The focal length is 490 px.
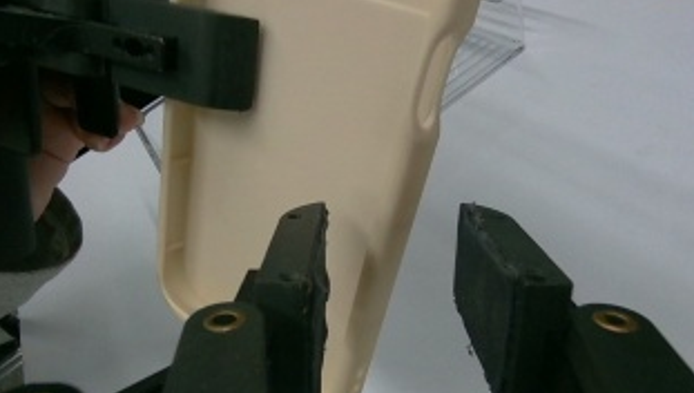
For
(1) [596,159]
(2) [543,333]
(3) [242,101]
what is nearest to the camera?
(2) [543,333]

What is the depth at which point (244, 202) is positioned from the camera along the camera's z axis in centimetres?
13.8

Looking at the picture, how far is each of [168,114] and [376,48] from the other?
6.8 cm

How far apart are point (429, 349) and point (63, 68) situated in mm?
179

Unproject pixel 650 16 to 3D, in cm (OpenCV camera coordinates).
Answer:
(20.1, -11.9, 32.2)

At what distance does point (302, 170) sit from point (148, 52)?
46 mm

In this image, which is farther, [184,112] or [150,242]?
[150,242]

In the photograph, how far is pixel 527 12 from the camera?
1.232ft

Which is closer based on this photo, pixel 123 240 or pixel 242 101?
pixel 242 101

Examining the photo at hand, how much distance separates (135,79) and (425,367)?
0.167 metres

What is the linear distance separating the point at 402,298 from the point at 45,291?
0.271m

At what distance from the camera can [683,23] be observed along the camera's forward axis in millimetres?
306

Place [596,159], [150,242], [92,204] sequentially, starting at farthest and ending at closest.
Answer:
[92,204]
[150,242]
[596,159]

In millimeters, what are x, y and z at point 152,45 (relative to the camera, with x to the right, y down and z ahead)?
(-45, -35, 114)

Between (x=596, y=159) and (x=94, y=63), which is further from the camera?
(x=596, y=159)

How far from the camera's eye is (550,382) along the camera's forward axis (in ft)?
0.231

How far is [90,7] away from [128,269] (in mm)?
254

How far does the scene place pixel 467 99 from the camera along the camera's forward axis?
1.085 feet

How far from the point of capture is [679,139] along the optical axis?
250mm

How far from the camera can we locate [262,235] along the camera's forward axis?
0.137 meters

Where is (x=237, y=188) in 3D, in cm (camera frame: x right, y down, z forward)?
(-3.1, -0.2, 13.8)

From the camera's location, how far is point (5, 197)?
0.587ft

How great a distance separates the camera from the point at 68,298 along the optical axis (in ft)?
1.108
